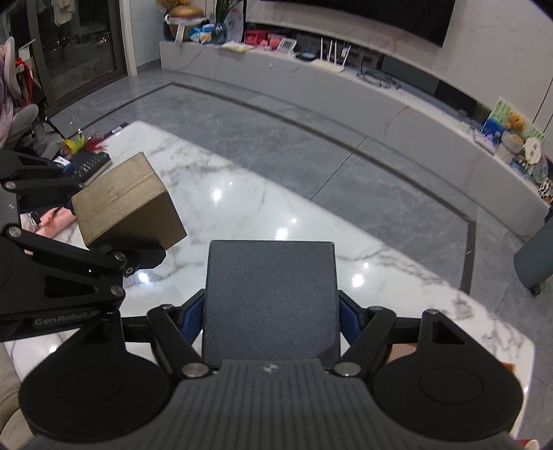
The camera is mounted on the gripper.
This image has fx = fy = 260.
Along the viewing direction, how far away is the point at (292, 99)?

around 1.467 metres

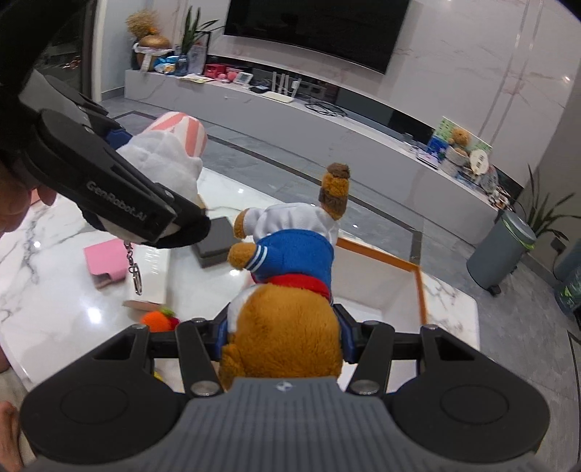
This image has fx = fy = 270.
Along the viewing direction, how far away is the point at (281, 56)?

around 1.523 metres

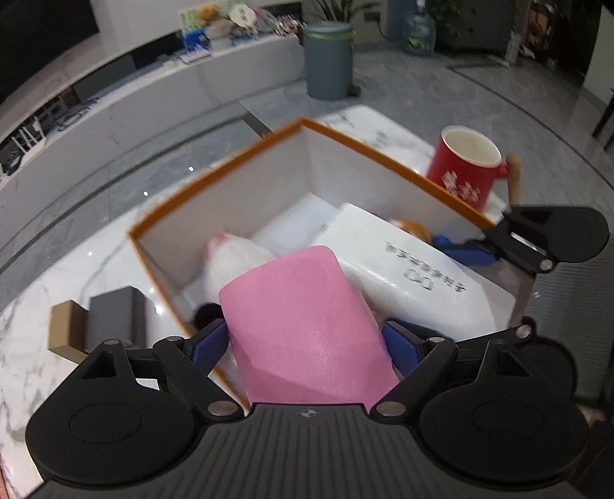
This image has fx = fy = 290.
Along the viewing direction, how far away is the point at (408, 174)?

around 0.207 metres

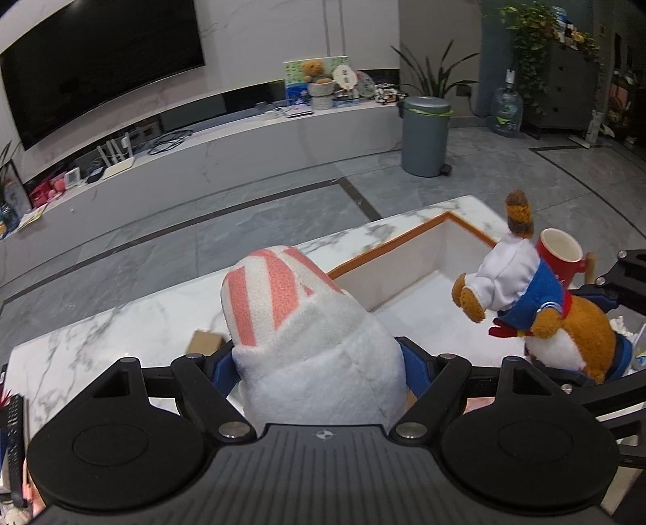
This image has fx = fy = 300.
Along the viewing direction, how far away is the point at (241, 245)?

around 1.078 metres

